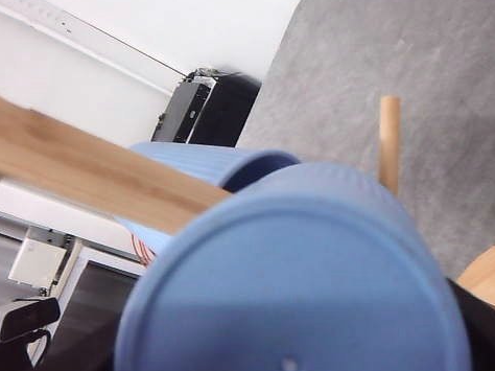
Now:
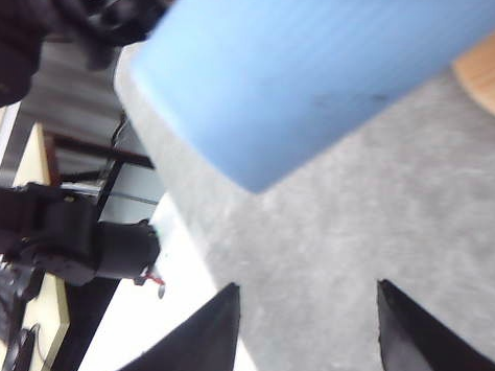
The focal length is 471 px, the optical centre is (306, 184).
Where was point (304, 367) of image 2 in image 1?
out of view
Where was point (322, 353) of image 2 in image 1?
out of view
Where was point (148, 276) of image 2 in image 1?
out of view
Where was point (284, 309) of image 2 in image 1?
out of view
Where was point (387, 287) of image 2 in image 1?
on the gripper
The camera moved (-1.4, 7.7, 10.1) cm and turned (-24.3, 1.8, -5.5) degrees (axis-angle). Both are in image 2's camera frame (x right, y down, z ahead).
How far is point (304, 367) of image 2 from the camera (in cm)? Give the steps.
Same point in image 1: out of view, so can't triangulate
Estimated depth ≈ 31.8 cm
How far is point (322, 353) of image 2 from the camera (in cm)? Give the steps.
Same point in image 1: out of view, so can't triangulate
Estimated depth ≈ 30.9 cm
